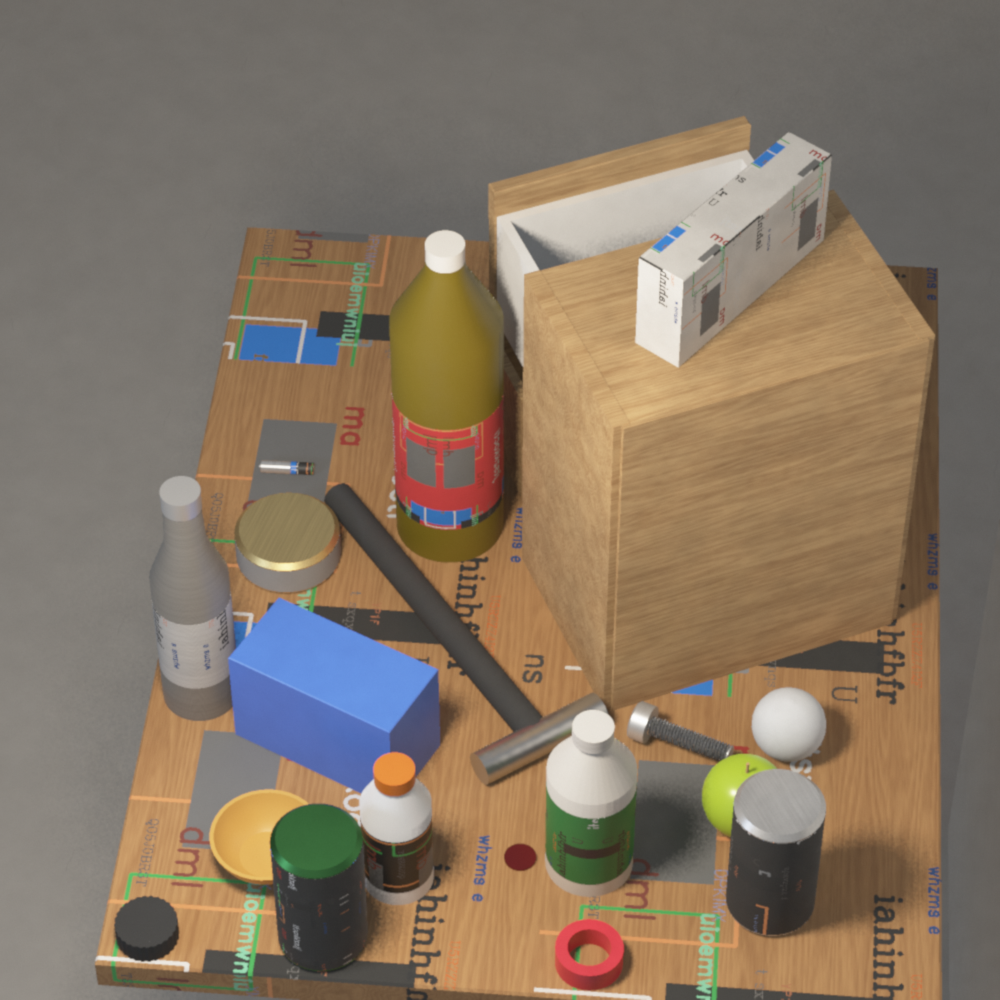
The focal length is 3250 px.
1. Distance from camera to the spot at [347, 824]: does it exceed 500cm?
No.
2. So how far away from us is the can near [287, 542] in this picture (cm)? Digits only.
261
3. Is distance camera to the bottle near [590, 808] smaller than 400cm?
Yes.
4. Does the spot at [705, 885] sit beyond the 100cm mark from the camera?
Yes.
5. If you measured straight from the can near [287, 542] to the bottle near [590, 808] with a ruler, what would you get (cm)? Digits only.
41
